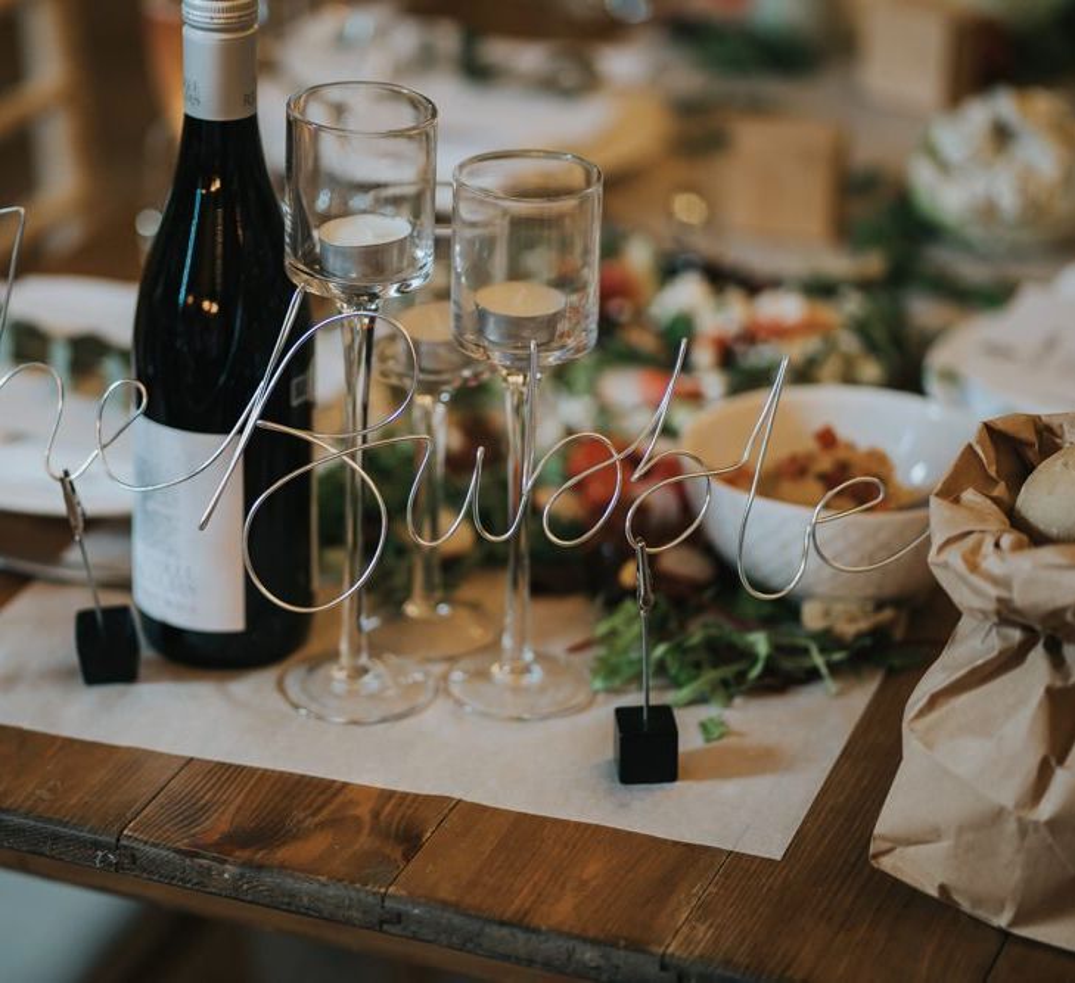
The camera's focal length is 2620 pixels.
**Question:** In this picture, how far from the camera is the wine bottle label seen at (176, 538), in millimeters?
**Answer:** 1143

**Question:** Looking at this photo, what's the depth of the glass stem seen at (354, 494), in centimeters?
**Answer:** 113.8

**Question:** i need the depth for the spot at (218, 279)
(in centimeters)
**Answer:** 115.4

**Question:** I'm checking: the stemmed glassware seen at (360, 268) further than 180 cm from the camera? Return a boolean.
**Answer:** False

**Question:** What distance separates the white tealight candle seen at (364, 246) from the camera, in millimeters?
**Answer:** 1063

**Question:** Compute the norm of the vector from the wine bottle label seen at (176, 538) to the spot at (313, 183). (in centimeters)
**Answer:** 18.3

